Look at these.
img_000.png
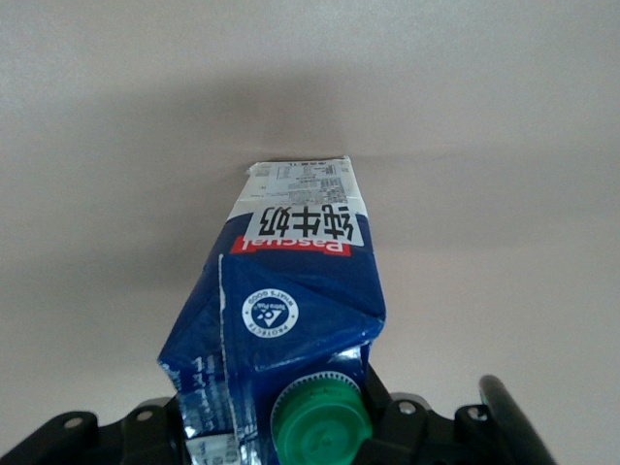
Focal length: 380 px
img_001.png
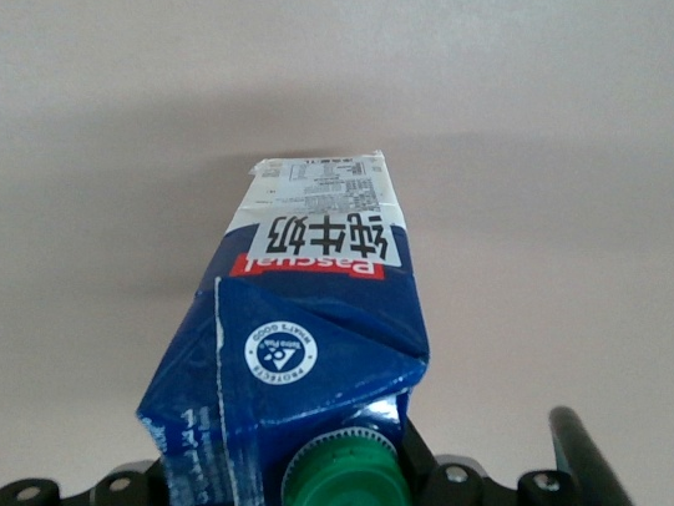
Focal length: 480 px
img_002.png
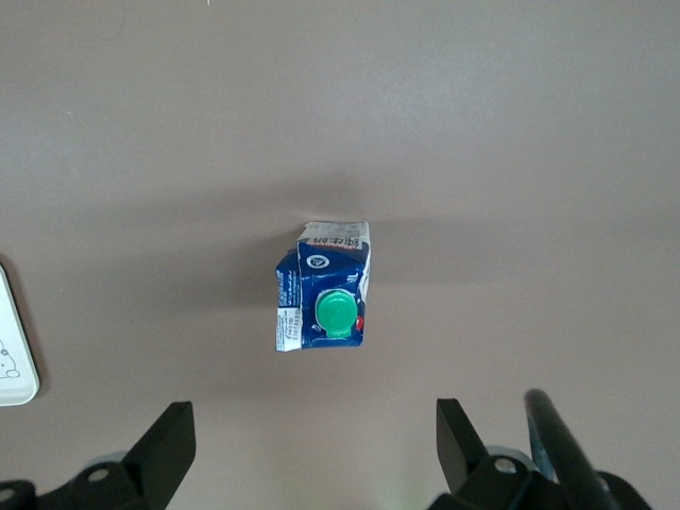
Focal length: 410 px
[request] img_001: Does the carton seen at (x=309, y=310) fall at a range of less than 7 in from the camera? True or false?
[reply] True.
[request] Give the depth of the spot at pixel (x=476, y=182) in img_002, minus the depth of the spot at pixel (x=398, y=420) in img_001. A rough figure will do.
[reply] 14 in.
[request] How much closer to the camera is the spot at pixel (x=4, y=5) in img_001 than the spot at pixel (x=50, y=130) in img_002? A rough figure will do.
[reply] 5 in.
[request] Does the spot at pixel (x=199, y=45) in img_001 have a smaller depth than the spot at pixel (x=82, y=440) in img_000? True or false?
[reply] False.
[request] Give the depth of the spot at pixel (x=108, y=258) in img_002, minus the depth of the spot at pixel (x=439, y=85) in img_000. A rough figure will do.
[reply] 10 in.
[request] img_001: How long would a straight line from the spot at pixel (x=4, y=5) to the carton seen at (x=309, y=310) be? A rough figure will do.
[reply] 15 in.
